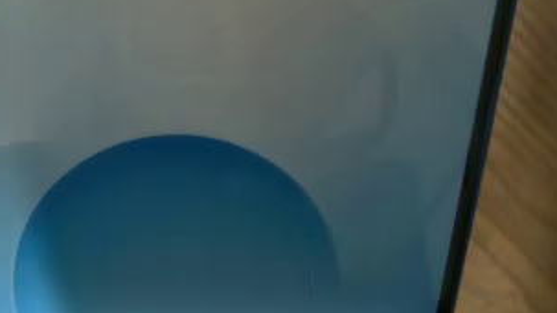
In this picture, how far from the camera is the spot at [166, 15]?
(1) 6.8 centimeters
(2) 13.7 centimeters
1
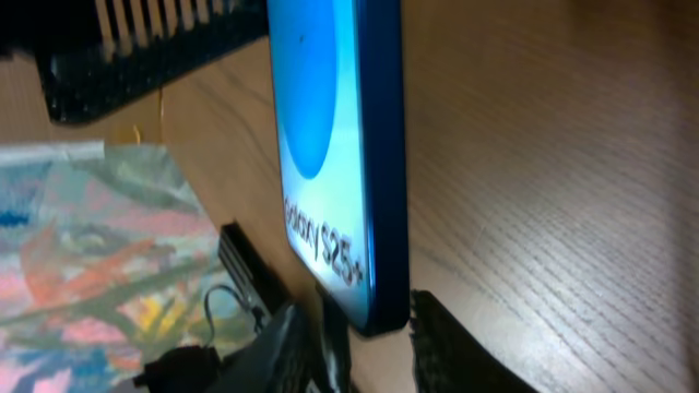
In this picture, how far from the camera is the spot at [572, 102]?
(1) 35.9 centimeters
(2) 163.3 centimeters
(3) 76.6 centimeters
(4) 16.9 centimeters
4
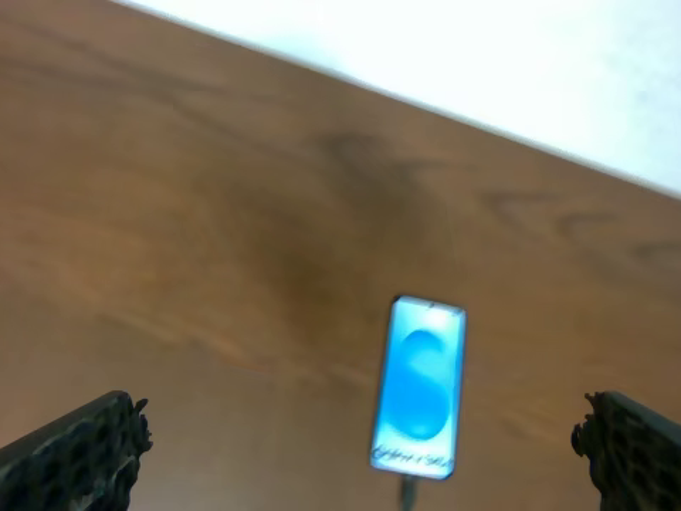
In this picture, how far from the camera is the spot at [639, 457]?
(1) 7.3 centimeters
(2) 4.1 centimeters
1
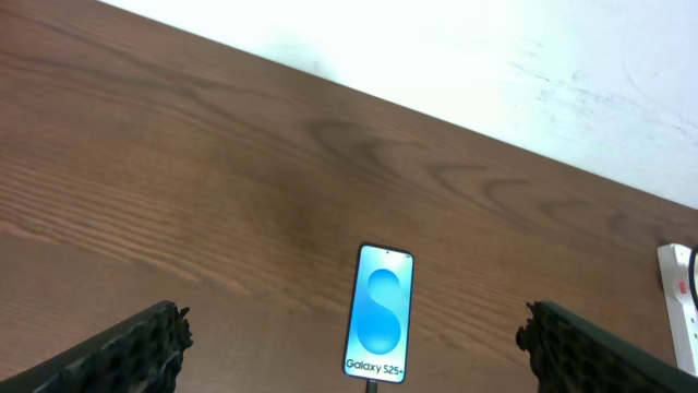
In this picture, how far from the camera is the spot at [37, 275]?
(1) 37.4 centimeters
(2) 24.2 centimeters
1
